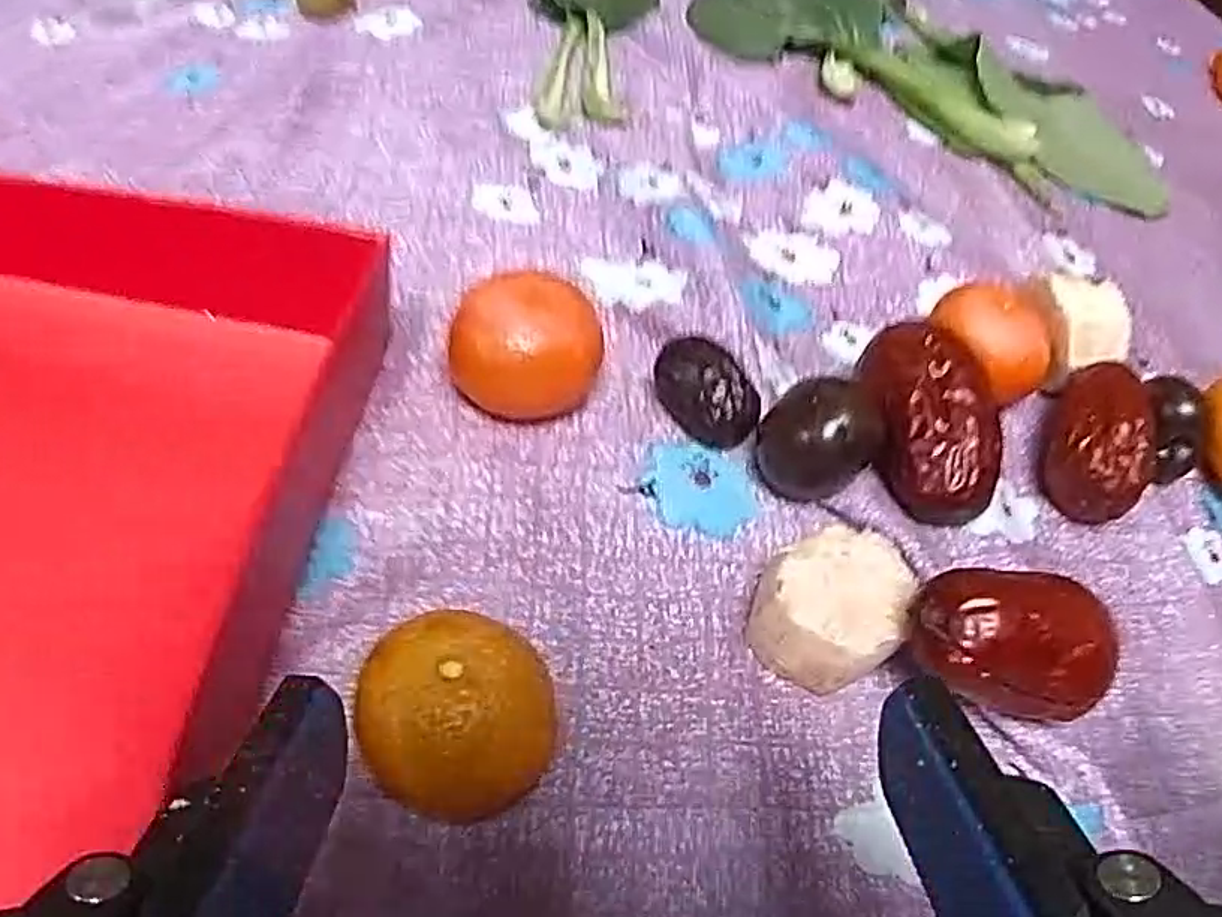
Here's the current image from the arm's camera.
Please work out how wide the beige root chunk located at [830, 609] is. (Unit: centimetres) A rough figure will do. Probably around 3 cm.
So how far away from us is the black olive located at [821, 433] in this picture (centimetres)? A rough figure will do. About 19 cm.
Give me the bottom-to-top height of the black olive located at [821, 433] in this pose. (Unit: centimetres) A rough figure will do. I'd say 2 cm.
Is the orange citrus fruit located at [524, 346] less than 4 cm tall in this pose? yes
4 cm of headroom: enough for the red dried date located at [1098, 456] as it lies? yes
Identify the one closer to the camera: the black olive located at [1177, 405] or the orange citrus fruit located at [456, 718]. That's the orange citrus fruit.
